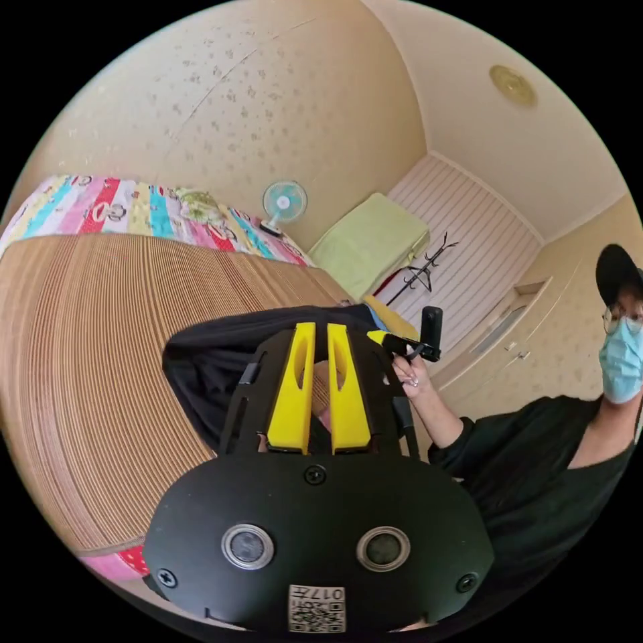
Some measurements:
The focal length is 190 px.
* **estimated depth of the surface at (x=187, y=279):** 444 millimeters
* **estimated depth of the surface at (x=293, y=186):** 1074 millimeters
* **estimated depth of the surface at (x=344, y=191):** 1659 millimeters
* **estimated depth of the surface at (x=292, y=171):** 1178 millimeters
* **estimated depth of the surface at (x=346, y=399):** 76 millimeters
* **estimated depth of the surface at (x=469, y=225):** 1687 millimeters
